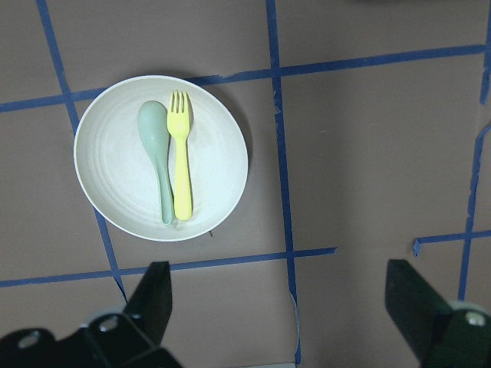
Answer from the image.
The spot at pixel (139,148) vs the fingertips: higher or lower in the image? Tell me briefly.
In the image, the spot at pixel (139,148) appears higher than the fingertips.
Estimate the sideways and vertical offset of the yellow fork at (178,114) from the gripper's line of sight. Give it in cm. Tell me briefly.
Go 10.0 cm to the left and 6.3 cm up.
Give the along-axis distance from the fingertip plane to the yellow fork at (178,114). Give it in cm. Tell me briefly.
Approx. 26.0 cm.
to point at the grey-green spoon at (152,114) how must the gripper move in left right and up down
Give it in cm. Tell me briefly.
Shift it 13.2 cm to the left and 6.3 cm up.
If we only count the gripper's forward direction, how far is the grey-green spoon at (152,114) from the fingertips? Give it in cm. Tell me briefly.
That'd be 27.0 cm.
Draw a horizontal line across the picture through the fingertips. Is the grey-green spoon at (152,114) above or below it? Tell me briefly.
In the picture, the grey-green spoon at (152,114) is above the fingertips.
